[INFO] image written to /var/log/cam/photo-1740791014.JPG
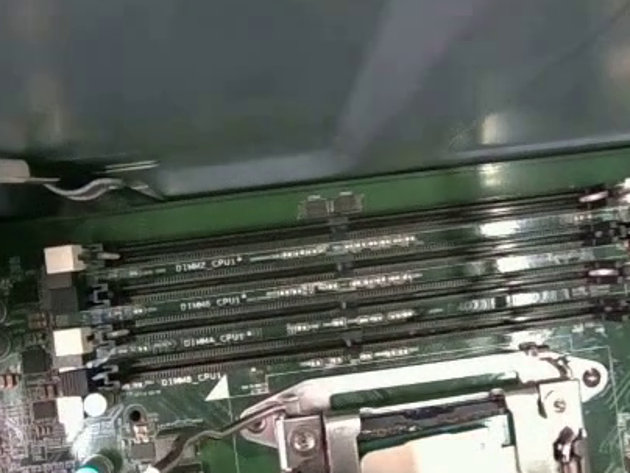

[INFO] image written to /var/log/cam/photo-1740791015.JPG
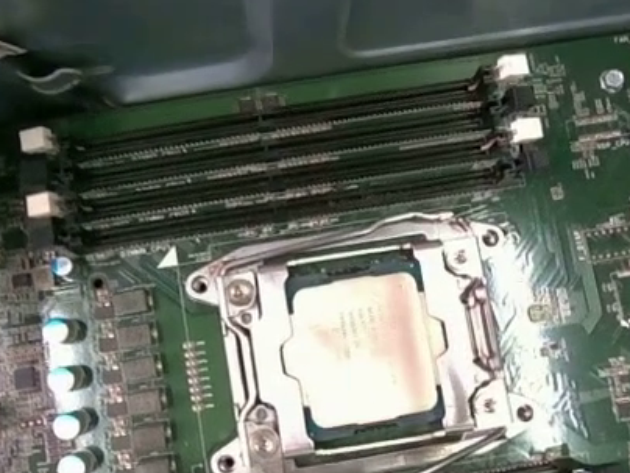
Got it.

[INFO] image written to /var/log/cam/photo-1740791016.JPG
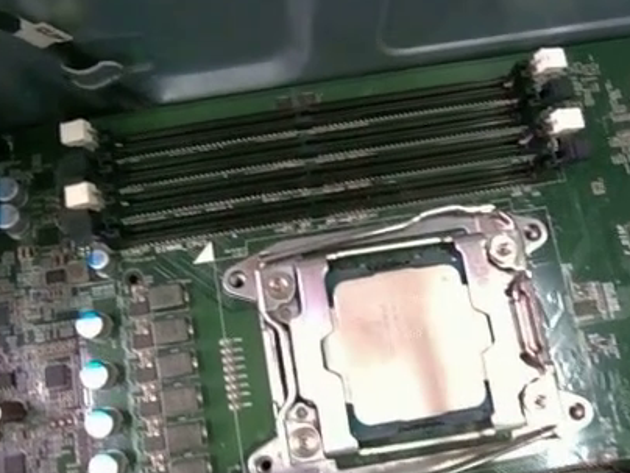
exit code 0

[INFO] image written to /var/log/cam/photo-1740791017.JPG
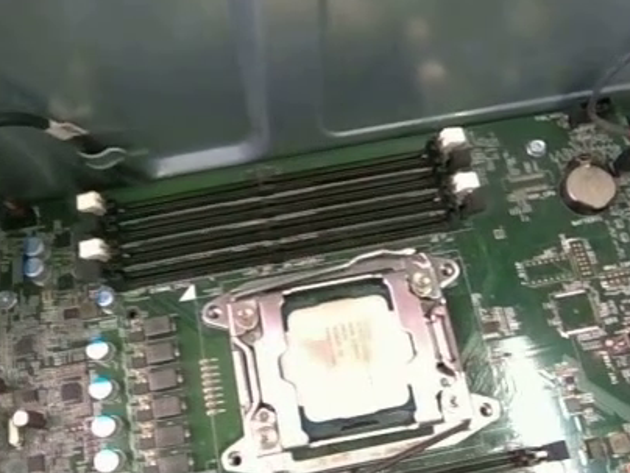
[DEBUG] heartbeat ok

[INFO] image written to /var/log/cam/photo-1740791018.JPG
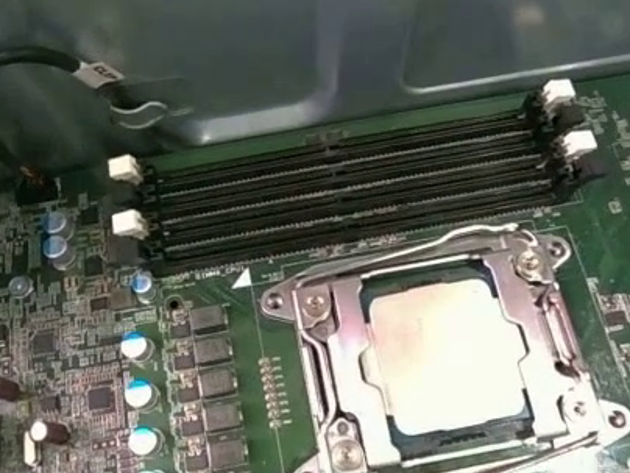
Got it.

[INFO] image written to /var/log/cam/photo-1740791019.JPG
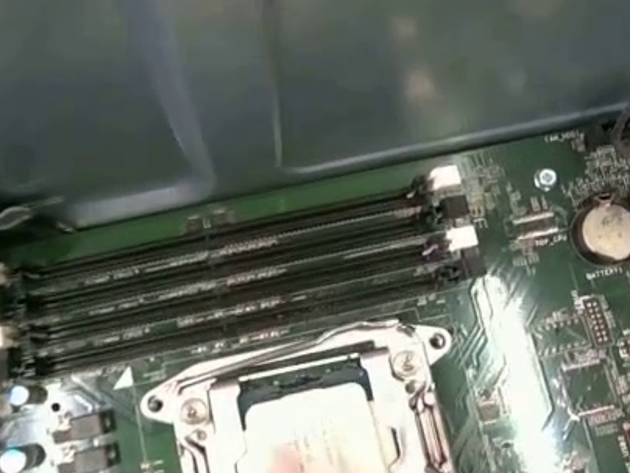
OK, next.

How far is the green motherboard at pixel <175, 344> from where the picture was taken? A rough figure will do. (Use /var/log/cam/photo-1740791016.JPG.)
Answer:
183 mm, roughly.
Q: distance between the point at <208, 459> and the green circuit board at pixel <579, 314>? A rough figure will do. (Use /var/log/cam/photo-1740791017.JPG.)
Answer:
Estimated: 153 mm.
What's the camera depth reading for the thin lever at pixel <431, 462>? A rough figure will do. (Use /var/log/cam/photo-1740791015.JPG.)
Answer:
I'd estimate 188 mm.
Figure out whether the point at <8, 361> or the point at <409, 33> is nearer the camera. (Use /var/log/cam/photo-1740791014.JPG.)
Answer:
The nearer one is the point at <409, 33>.
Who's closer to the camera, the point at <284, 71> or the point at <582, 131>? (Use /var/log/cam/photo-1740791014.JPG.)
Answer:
Going with the point at <284, 71>.
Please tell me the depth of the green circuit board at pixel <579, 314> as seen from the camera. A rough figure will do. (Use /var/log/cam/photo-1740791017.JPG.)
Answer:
I'd estimate 244 mm.
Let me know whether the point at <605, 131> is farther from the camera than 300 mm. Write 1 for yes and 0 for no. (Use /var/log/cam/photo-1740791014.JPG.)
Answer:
0
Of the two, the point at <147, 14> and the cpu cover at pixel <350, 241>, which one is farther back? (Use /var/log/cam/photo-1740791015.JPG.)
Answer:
The cpu cover at pixel <350, 241> is the farther one.
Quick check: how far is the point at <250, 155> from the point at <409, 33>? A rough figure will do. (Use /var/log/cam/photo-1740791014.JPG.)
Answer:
Estimated: 69 mm.
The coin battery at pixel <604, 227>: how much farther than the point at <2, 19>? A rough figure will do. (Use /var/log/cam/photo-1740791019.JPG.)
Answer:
About 102 mm.
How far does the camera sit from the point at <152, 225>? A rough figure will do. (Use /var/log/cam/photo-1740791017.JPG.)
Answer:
About 252 mm.
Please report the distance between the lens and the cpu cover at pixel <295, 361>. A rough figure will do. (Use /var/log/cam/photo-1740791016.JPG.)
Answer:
Looks like 182 mm.
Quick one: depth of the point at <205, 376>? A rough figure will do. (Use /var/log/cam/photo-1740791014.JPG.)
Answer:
Roughly 166 mm from the viewpoint.
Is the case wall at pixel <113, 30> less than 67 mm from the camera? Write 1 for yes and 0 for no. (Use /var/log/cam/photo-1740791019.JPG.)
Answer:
0
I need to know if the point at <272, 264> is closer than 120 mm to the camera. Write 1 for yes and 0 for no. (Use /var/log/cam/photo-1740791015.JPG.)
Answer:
0
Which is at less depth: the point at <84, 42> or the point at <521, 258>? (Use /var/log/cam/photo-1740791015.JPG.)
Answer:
Should be the point at <84, 42>.
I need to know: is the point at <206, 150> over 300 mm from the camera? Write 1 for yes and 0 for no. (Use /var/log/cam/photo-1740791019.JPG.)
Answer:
0
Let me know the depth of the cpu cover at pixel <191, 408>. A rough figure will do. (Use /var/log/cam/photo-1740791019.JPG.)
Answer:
Approximately 192 mm.
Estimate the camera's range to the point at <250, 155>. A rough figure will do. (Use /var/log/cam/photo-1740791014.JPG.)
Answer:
Maybe 145 mm.
